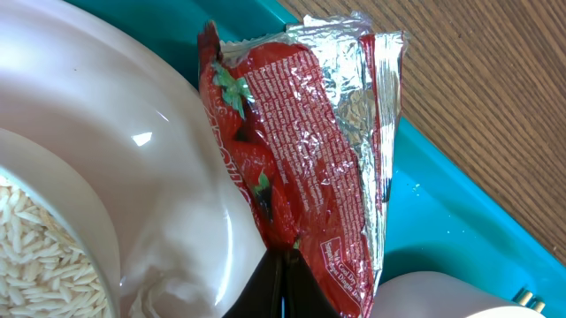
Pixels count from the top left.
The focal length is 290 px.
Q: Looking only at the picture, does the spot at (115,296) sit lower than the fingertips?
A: Yes.
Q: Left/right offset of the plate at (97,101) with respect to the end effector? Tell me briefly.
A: About 6.3cm left, I think.
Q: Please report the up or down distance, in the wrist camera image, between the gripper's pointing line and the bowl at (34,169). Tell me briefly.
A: 3.0cm up in the wrist view.
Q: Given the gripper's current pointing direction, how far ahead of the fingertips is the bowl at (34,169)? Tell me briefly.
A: The bowl at (34,169): 0.9cm.
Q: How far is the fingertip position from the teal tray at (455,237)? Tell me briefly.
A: Estimated at 12.5cm.
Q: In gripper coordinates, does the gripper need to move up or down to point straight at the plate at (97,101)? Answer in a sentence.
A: Move the gripper up.
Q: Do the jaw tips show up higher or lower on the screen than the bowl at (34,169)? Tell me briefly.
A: In the camera image, the jaw tips appear lower than the bowl at (34,169).
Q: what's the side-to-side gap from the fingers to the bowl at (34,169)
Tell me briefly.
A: Just about 7.9cm left.
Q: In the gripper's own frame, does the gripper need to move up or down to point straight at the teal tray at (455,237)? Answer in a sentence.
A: Go down.
